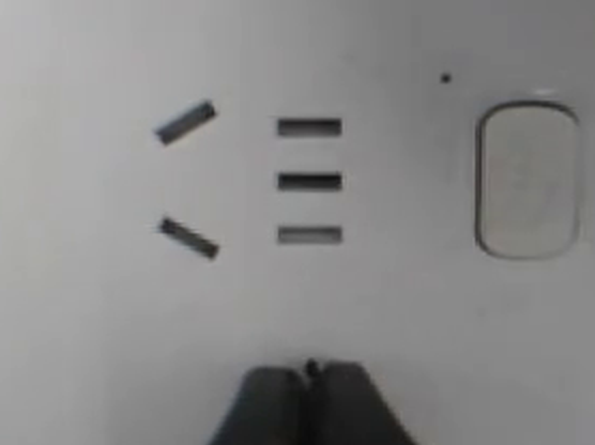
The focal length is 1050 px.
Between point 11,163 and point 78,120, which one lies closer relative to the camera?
point 78,120

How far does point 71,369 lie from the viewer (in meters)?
0.15

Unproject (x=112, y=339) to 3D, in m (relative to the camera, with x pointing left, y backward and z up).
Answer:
(0.023, -0.132, -0.015)

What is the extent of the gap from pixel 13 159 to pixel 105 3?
36mm

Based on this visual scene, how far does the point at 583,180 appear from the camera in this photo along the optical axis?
0.407 feet

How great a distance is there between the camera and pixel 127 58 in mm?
125

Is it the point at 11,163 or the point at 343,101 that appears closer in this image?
the point at 343,101

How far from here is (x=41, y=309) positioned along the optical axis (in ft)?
0.51

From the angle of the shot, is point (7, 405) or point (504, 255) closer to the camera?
point (504, 255)

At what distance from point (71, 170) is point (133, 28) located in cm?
1.9

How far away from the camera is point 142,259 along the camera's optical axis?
0.13 m

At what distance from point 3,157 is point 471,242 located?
68mm

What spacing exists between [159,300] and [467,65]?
4.7 cm

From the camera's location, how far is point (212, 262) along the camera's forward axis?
5.06 inches

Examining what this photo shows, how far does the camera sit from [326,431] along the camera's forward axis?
0.325 ft

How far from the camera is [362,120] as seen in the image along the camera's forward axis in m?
0.12

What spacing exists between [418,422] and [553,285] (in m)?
0.02

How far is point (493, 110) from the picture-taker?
0.404 feet

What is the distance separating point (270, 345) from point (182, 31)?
4.0cm

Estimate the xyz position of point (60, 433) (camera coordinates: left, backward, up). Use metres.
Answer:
(0.035, -0.158, -0.031)

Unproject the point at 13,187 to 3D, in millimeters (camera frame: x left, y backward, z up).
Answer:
(41, -151, 5)
